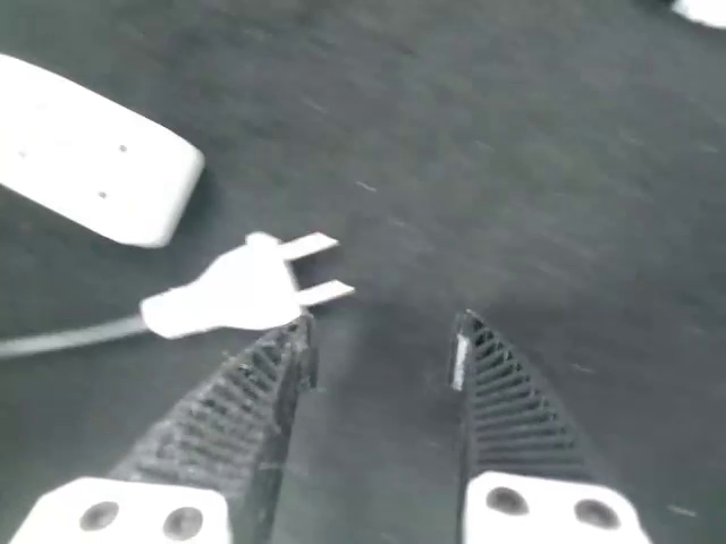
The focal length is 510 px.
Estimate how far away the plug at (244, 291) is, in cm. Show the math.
Physical size ≈ 2.2 cm
Endpoints: (230, 251), (257, 329)
Size in the image = √((257 - 230)² + (329 - 251)²) = 83 px
Distance = focal length · physical size / size in the image = 510 · 2.2 / 83 = 13.5 cm
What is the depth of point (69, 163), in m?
0.127
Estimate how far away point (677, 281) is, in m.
0.140
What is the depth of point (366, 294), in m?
0.142
